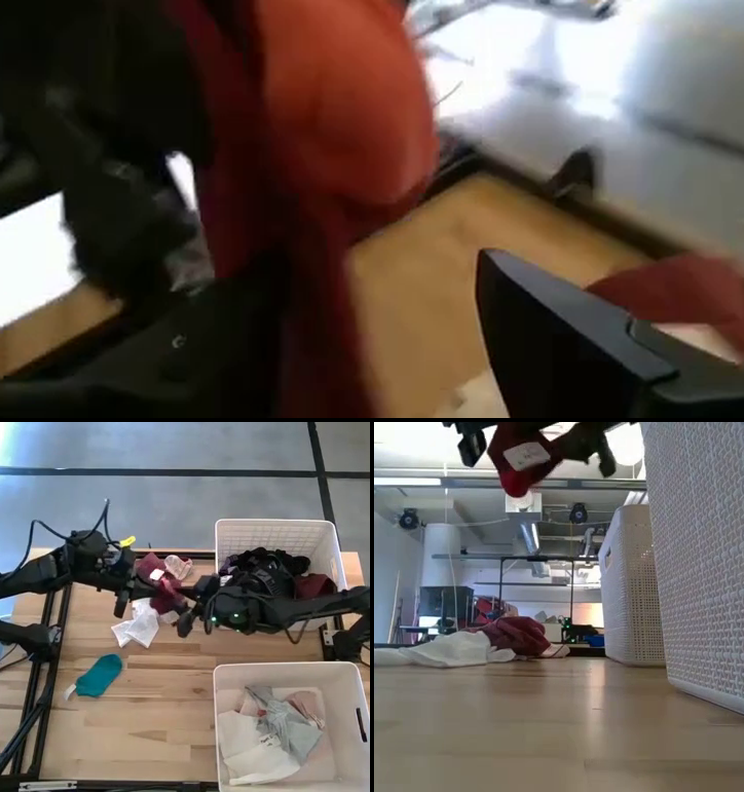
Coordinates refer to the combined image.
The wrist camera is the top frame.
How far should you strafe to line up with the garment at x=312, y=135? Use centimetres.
Left: 1.5 centimetres
